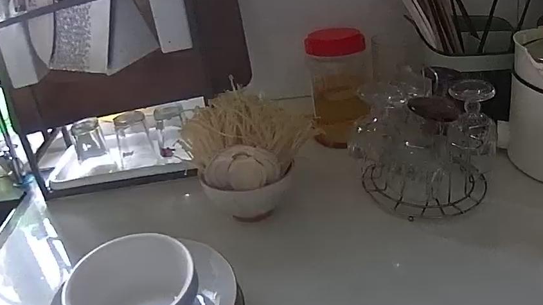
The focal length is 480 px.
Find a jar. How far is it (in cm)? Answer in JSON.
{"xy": [338, 63], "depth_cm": 66.0}
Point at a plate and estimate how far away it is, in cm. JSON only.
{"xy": [216, 296], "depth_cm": 41.7}
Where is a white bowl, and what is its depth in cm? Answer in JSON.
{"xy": [145, 275], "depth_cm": 44.3}
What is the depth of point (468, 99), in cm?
51.9
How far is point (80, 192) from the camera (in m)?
0.72
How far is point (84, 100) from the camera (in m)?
0.72
